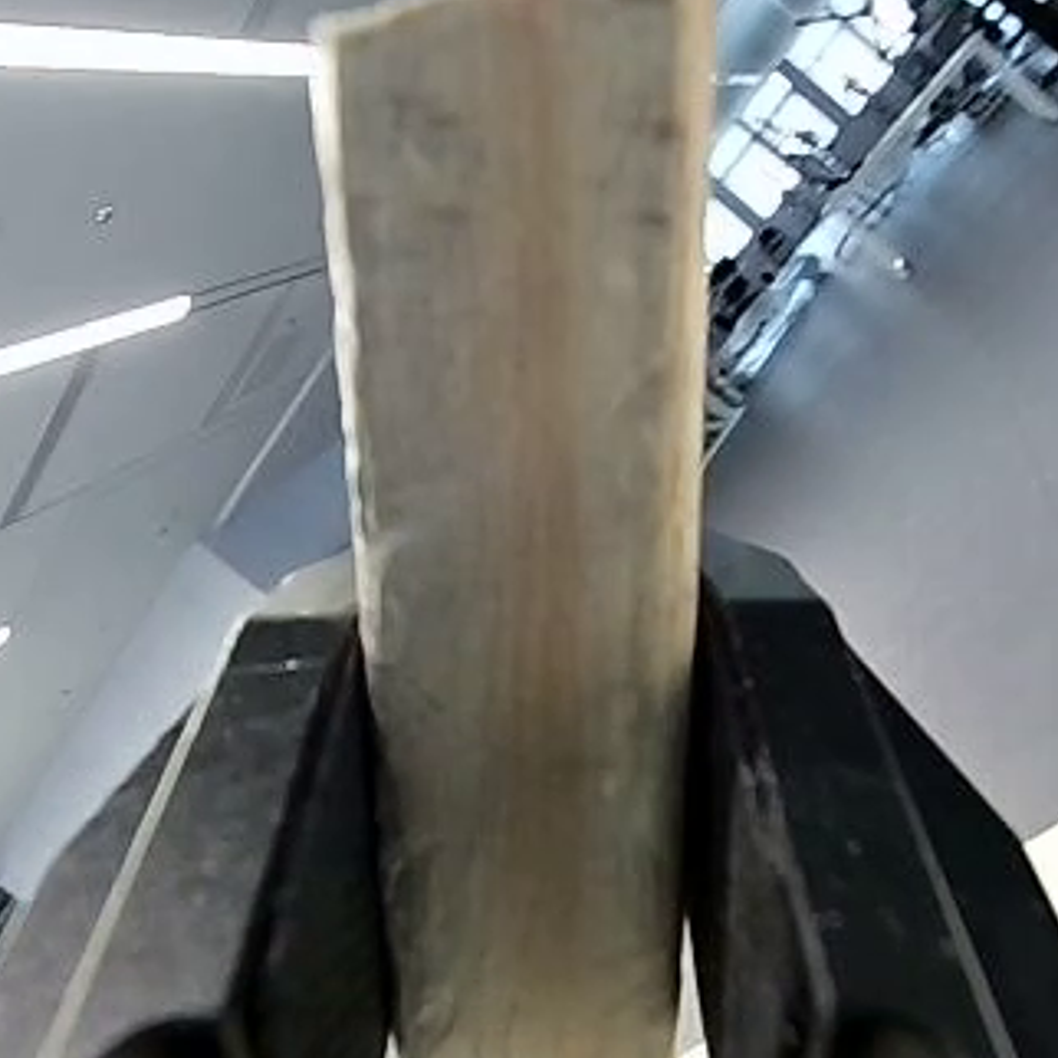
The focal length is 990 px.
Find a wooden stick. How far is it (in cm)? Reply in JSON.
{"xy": [514, 123], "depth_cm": 6.3}
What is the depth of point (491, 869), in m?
0.076
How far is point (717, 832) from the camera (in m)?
0.071
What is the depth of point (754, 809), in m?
0.063
